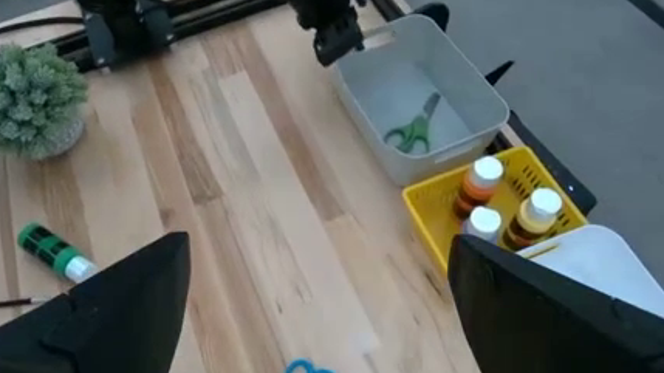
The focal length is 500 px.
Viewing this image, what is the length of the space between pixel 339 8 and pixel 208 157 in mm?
246

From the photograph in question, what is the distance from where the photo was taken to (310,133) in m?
0.657

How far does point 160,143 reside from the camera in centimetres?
64.9

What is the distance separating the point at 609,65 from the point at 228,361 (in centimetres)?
184.3

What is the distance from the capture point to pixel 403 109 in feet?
2.218

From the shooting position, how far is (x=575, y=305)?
0.077 metres

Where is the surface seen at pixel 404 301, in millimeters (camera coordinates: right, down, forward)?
(75, 121, 548)

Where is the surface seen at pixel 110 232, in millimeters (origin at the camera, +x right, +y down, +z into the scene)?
(-267, 56, 582)

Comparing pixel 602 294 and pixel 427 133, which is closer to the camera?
pixel 602 294

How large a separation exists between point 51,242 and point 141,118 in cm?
21.2

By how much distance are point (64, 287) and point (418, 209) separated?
412mm

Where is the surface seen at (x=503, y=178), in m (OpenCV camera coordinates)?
(0.198, -0.010, 0.611)

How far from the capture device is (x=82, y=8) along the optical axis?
72.1 cm

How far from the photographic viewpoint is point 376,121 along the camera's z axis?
66.3 cm

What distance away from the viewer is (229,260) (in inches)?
22.32

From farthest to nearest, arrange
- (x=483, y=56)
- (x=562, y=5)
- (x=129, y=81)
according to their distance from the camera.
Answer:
(x=562, y=5) → (x=483, y=56) → (x=129, y=81)

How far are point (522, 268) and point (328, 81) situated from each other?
63.4 cm

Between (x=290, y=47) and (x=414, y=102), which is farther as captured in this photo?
(x=290, y=47)

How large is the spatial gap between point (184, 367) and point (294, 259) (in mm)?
163

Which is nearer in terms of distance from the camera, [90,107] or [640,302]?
[640,302]

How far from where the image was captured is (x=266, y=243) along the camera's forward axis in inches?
22.78

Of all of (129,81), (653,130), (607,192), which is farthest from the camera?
(653,130)

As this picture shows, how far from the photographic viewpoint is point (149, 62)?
2.370 ft
